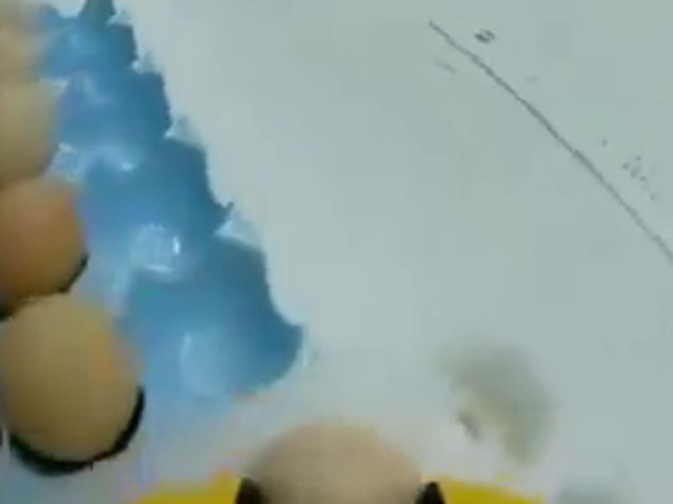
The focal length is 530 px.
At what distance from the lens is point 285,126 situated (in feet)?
0.78

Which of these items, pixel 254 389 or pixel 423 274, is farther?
pixel 423 274

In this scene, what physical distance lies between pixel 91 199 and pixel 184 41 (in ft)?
0.48

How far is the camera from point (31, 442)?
0.11 m

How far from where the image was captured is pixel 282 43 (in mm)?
275

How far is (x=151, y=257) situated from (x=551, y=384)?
0.458 feet

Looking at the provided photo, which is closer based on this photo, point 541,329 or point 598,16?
point 541,329

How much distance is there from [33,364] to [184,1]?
0.26 m

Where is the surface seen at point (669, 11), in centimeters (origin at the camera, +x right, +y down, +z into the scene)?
(32.8, -23.5, 40.4)

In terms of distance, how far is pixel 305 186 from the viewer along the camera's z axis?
218 millimetres

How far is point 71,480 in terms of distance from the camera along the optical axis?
11.3 centimetres

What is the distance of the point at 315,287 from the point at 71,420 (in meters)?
0.10

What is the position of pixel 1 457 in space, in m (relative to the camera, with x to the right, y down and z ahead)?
(-0.089, 0.056, 0.112)

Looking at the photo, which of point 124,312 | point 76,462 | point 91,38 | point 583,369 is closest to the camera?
point 76,462

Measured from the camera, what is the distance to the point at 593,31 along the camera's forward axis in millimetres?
340

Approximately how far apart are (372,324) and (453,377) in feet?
0.14

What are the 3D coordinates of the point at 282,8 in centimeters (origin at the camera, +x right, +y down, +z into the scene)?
(-3.3, -14.9, 29.8)

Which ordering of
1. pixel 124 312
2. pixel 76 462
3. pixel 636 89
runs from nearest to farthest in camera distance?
pixel 76 462, pixel 124 312, pixel 636 89

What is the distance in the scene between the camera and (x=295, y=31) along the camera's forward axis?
0.28 m

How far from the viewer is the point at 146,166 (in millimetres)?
182

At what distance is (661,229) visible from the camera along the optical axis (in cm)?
23.1

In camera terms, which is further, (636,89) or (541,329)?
(636,89)

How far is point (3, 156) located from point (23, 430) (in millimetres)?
91
